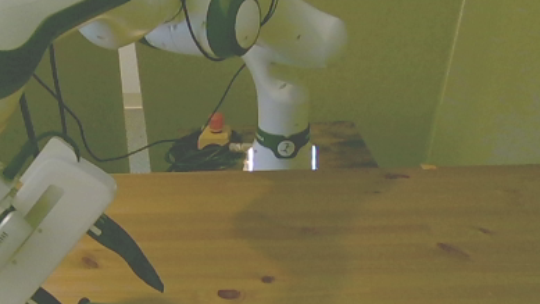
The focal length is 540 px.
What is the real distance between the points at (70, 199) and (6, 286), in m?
0.118
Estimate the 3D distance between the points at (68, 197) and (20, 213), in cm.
5.0
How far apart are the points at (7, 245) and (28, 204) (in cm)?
4.9
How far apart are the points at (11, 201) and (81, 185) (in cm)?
6.9
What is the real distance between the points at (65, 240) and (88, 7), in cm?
23.5
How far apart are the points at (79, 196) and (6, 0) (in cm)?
18.1
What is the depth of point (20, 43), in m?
0.464
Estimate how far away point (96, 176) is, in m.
0.505
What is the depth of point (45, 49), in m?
0.492
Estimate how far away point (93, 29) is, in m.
0.640
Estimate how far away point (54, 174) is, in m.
0.496
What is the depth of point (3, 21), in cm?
45.5
